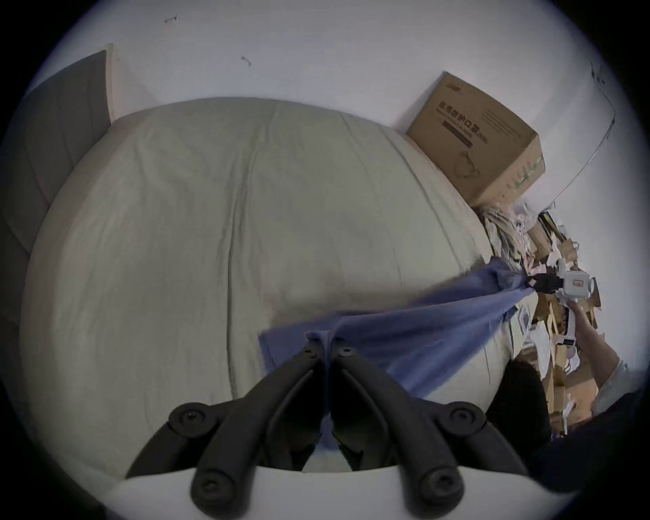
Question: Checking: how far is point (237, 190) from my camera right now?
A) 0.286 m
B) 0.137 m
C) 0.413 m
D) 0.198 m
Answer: A)

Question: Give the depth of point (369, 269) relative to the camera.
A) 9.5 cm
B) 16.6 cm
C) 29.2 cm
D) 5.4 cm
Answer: C)

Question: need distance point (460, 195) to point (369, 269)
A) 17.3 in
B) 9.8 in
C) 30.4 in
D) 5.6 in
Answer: C)

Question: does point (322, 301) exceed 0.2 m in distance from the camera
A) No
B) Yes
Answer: B)

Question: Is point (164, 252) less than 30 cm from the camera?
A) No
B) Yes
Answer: B)

